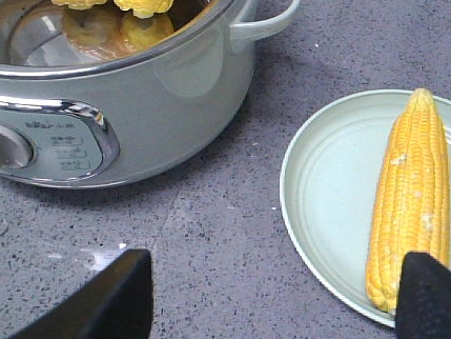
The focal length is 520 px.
Input: Would you agree or disagree that, from the camera's view, the corn is not on the gripper's left?
Output: agree
Input: Suppose the corn gets nudged to the right in the picture; would it end up more centred?
Output: no
